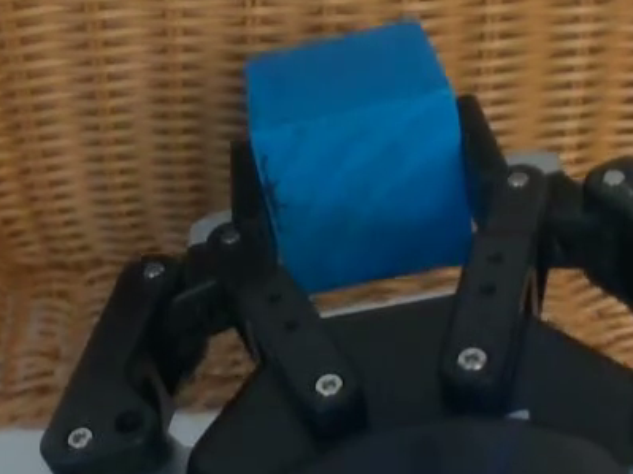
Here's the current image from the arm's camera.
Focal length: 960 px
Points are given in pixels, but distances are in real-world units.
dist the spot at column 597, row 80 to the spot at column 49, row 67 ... 17.7 cm
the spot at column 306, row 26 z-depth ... 31.0 cm
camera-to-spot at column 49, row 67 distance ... 30.7 cm
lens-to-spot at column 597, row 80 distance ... 32.9 cm
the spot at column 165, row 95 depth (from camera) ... 31.7 cm
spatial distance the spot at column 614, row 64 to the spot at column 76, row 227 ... 18.8 cm
